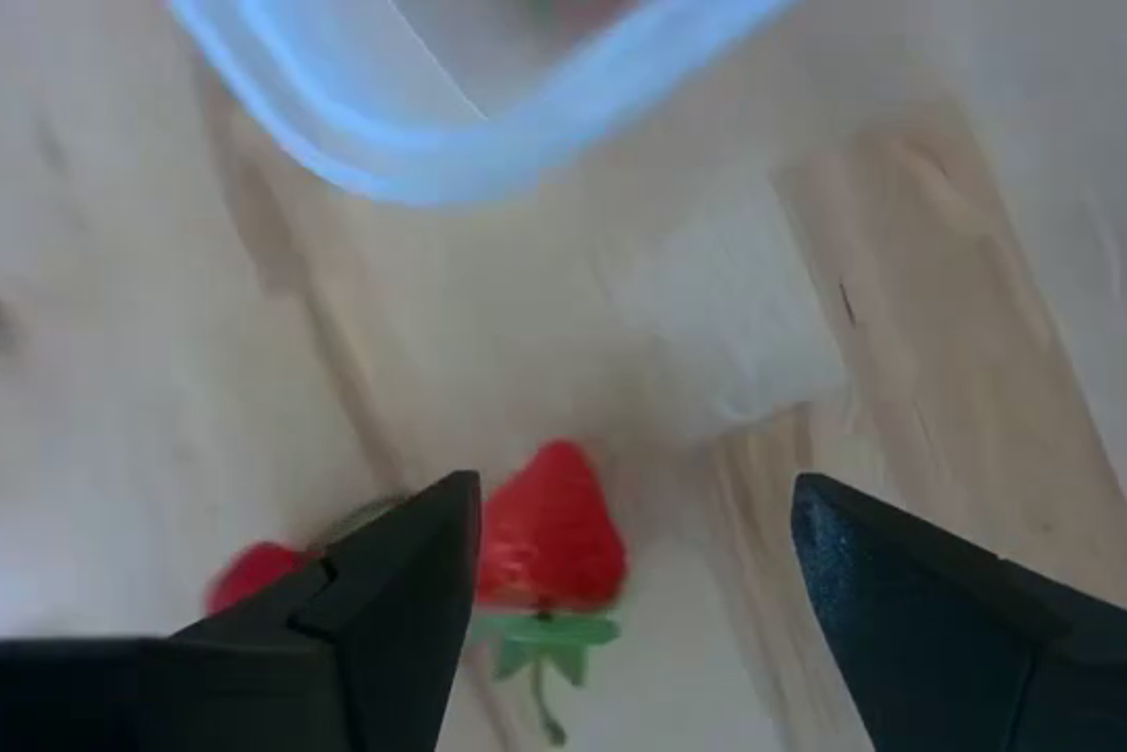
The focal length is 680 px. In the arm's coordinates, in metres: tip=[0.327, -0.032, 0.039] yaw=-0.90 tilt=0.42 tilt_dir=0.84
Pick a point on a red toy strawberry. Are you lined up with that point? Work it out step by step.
Red toy strawberry: pixel (552, 544)
Going straight down, the gripper lands at: (638, 482)
Offset right in the image ≈ -0.016 m
Offset up in the image ≈ -0.010 m
Image right, in the arm's axes = (cos(yaw), sin(yaw)) = (cos(-0.90), sin(-0.90)) = (0.622, -0.783)
Image up, in the arm's axes = (-sin(yaw), cos(yaw)) = (0.783, 0.622)
Move = offset right * image right + offset up * image up = -0.016 * (0.622, -0.783) + (-0.010) * (0.783, 0.622) = (-0.018, 0.006) m
New position = tip + move = (0.327, -0.032) + (-0.018, 0.006) = (0.309, -0.026) m
Distance to move = sqrt((-0.018)^2 + 0.006^2) = 0.019 m
Lined up (within 0.02 m)? 0.019 < 0.02, so yes
